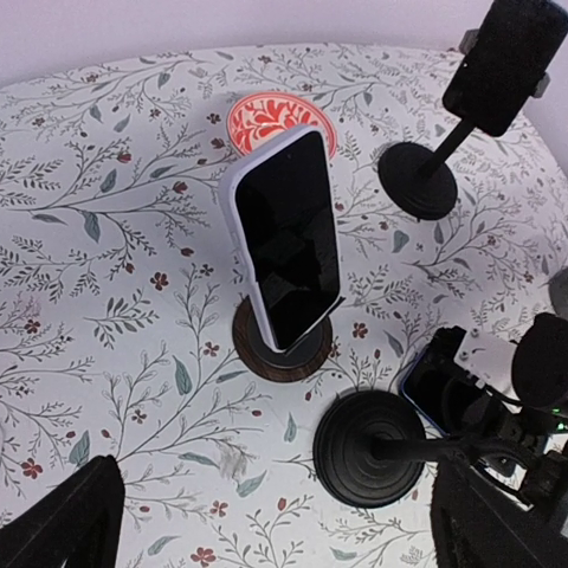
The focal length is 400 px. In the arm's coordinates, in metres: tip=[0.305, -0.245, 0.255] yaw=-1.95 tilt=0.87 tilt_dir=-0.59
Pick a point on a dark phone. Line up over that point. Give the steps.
Dark phone: at (521, 34)
Going straight down, the gripper lands at: (205, 452)
Gap right in the picture ≈ 0.217 m
Gap up in the picture ≈ 0.305 m
Picture right, in the arm's axes = (cos(yaw), sin(yaw)) = (cos(-1.95), sin(-1.95)) = (-0.370, -0.929)
Picture up, in the arm's axes = (-sin(yaw), cos(yaw)) = (0.929, -0.370)
Move = gap right × picture right + gap up × picture up = 0.217 × (-0.370, -0.929) + 0.305 × (0.929, -0.370) = (0.203, -0.314) m
Goal = tip + move = (0.305, -0.245) + (0.203, -0.314) = (0.508, -0.559) m
Distance to move = √(0.203² + (-0.314)²) = 0.374 m
Already lined up (within 0.02 m)? 0.374 ≥ 0.02, so no
